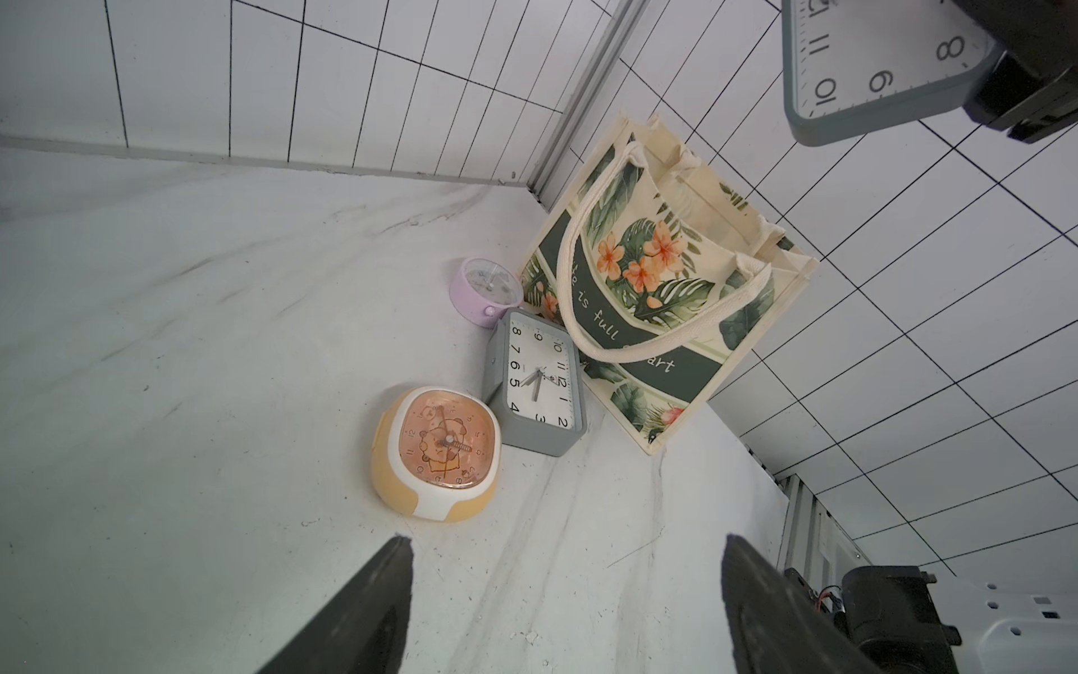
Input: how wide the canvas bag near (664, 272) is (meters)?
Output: 0.260m.
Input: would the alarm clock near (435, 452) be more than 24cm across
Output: No.
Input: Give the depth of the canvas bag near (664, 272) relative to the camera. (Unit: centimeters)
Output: 35.0cm.
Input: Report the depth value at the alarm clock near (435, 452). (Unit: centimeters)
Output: 28.7cm.
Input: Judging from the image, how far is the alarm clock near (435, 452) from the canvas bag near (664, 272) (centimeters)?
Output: 24.4cm.
